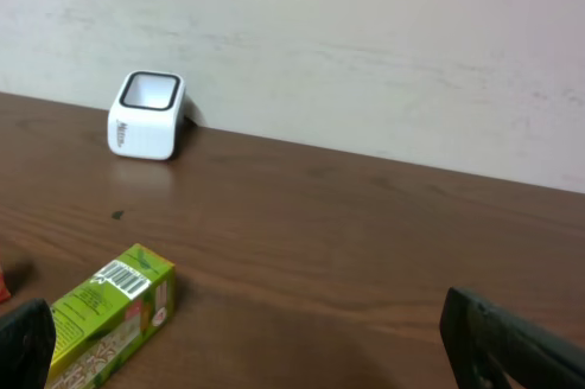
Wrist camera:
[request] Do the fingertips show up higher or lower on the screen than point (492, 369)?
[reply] higher
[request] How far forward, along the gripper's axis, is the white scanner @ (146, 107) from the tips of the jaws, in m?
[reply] 0.412 m
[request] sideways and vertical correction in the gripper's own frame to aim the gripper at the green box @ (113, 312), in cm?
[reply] left by 7.3 cm, down by 8.7 cm
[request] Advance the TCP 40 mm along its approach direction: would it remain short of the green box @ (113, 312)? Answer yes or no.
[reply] yes
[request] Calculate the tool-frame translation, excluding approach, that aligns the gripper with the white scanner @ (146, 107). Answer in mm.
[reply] left by 121 mm, down by 39 mm
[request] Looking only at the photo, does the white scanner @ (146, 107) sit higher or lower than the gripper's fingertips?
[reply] higher
